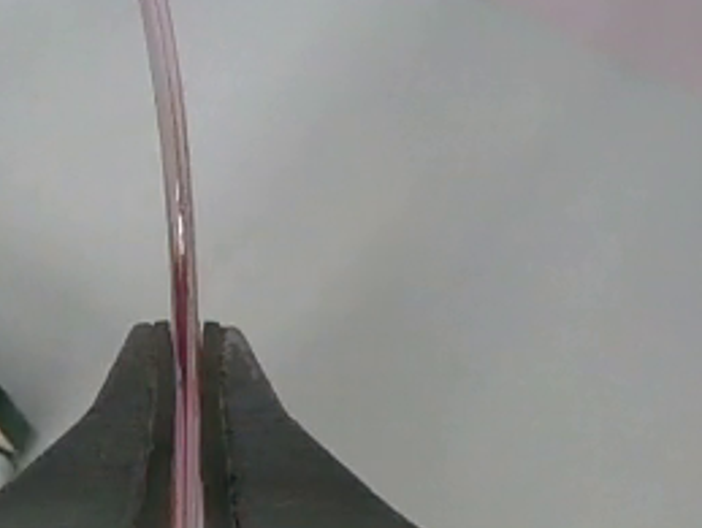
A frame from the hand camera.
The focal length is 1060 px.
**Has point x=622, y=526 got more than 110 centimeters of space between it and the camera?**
Nope.

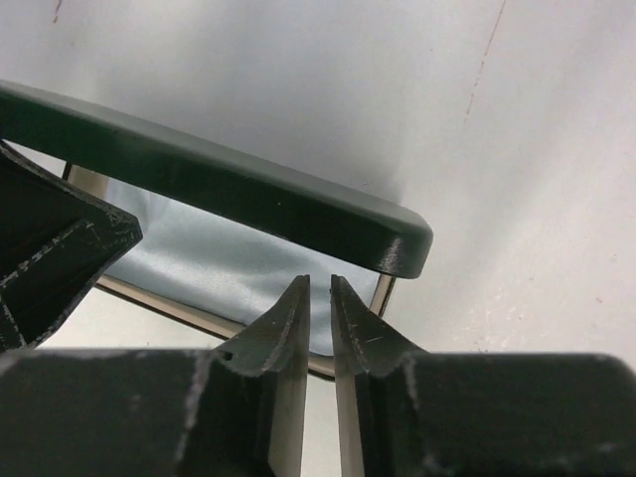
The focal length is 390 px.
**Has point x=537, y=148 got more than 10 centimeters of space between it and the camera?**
Yep.

